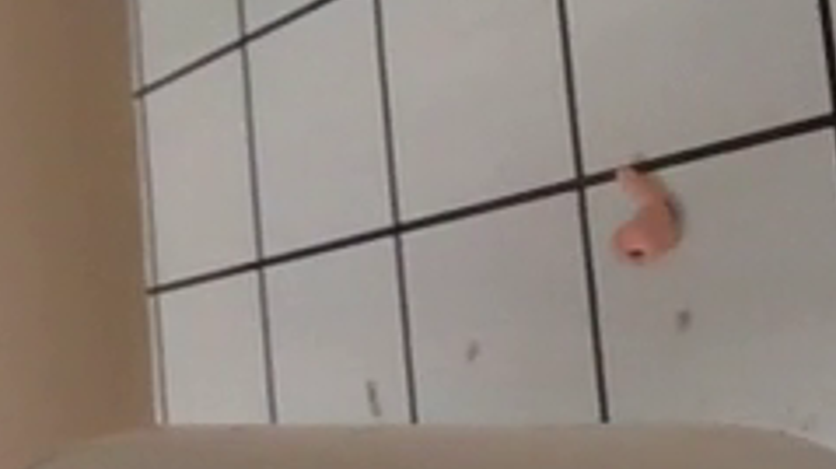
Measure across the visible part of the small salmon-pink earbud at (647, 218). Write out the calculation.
Physical size ≈ 2.7 cm
Edge pixels: (645, 261), (650, 173)
Apparent size = sqrt((650 - 645)^2 + (261 - 173)^2) = 88 px
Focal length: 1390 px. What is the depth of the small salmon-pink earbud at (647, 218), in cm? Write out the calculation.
Distance from the camera = focal length * physical size / apparent size = 1390 * 2.7 / 88 = 42.6 cm
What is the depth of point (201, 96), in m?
0.65
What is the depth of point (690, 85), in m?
0.41
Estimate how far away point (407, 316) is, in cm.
52.6
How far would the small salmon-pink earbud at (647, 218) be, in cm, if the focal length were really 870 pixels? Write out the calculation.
Distance from the camera = focal length * physical size / apparent size = 870 * 2.7 / 88 = 26.7 cm
